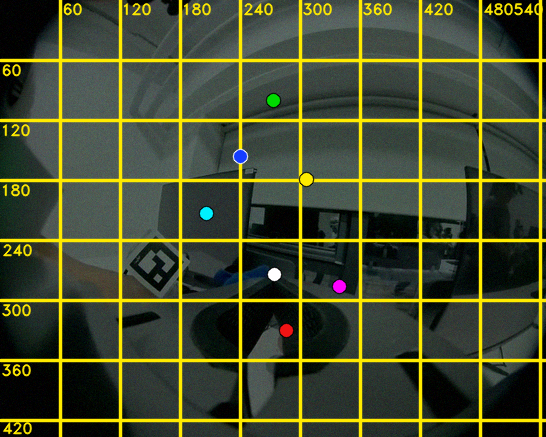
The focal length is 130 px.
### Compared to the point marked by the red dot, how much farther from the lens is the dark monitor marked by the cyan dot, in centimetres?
24.5

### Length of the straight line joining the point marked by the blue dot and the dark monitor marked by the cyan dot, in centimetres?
63.5

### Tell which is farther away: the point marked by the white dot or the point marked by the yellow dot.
point marked by the yellow dot

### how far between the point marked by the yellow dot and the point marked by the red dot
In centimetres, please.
60.5

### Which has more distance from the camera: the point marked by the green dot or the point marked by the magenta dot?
point marked by the green dot

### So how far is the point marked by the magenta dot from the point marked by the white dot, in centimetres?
40.9

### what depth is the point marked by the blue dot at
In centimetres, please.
81.4

